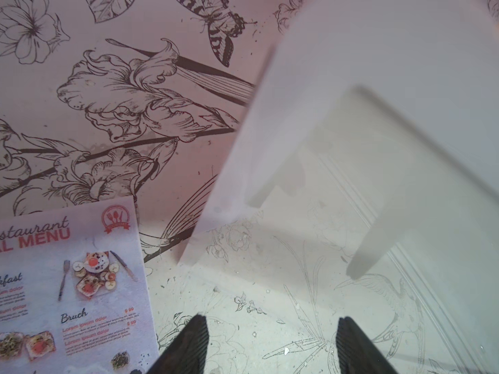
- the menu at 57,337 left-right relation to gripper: Left.
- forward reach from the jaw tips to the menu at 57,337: 4.8 centimeters.
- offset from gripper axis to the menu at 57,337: Left 16.4 centimeters / down 7.8 centimeters.
